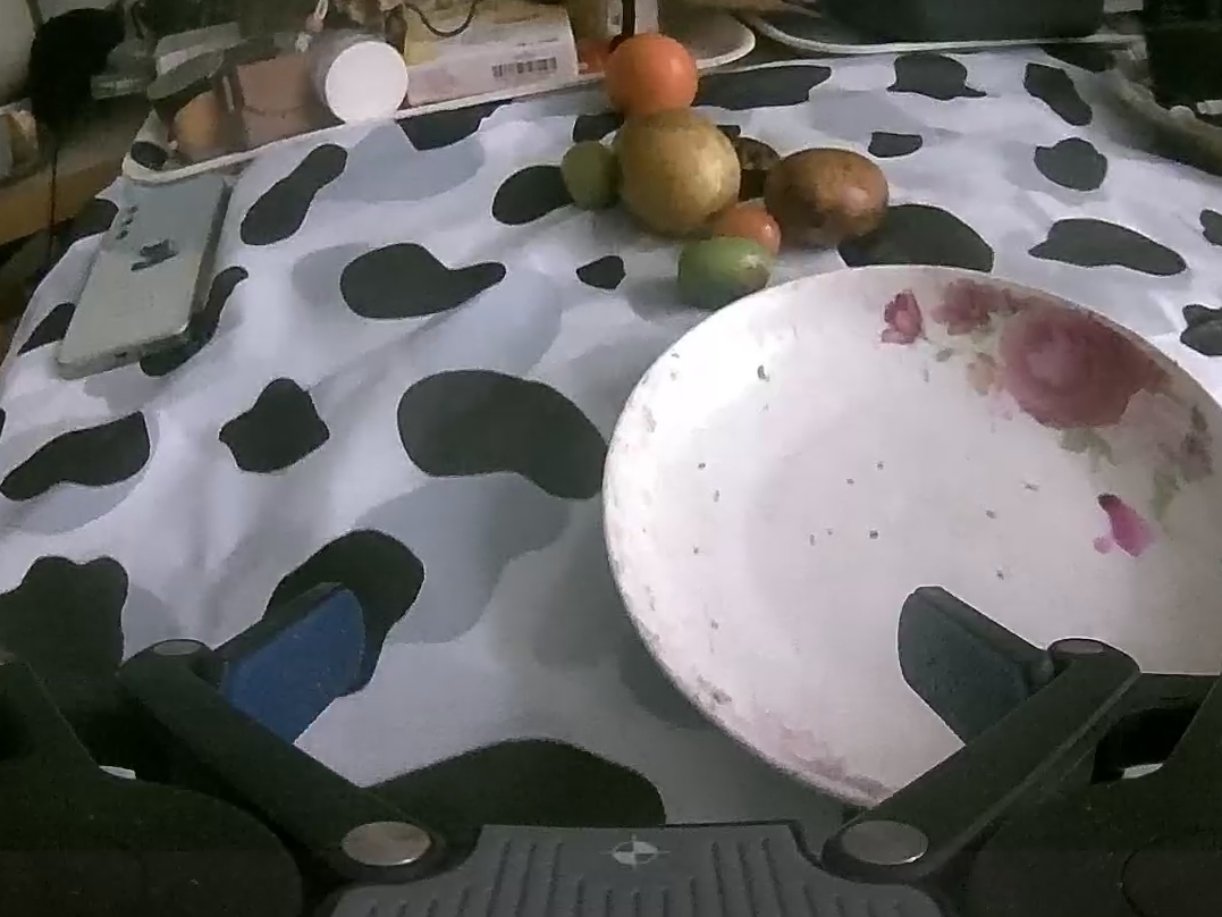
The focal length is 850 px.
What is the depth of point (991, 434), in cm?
26.4
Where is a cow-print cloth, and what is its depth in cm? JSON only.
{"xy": [402, 378], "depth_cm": 29.7}
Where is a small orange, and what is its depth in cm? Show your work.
Position in the image: (648, 76)
Edge pixels: (603, 81), (695, 66)
Span in the image = sqrt((695 - 603)^2 + (81 - 66)^2) = 93 px
Physical span ≈ 5.2 cm
Depth = focal length * physical span / span in the image = 850 * 5.2 / 93 = 47.5 cm
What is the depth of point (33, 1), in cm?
76.5
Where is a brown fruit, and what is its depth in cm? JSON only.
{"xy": [824, 199], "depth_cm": 33.5}
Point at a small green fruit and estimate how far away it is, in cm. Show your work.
Position in the image: (717, 270)
Edge pixels: (677, 277), (771, 266)
Span in the image = sqrt((771 - 677)^2 + (277 - 266)^2) = 95 px
Physical span ≈ 3.7 cm
Depth = focal length * physical span / span in the image = 850 * 3.7 / 95 = 33.1 cm
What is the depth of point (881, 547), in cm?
23.5
